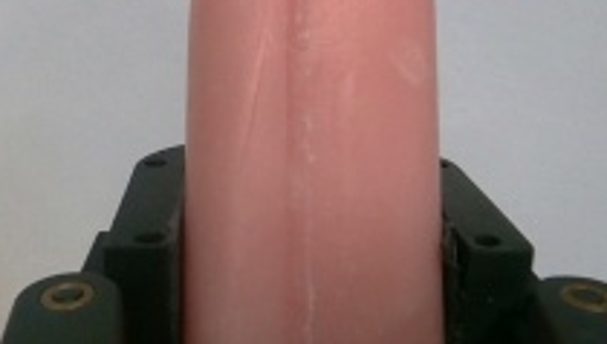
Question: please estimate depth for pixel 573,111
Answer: 23.3 centimeters

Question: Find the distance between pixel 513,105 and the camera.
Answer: 22.9 centimeters

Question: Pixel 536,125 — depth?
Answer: 22.8 centimeters

